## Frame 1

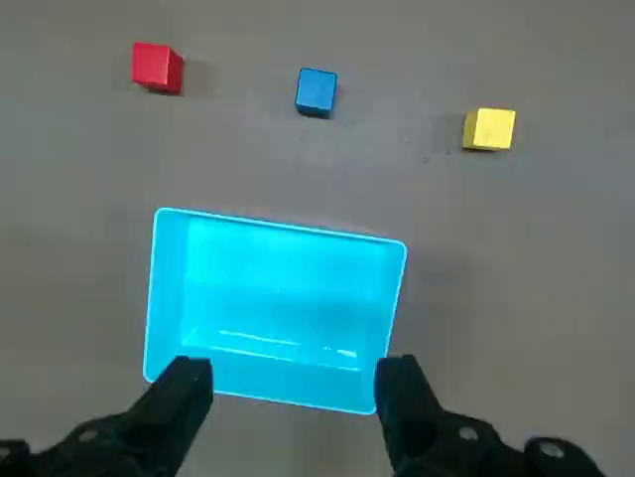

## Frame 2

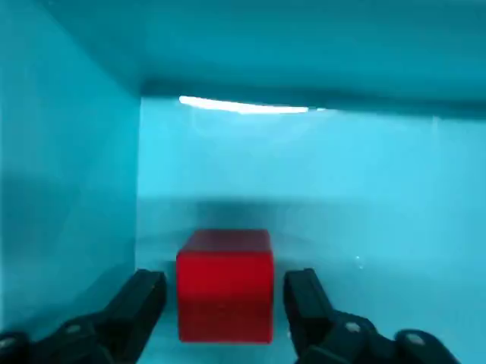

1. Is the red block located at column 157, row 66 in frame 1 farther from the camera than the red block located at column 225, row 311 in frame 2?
Yes.
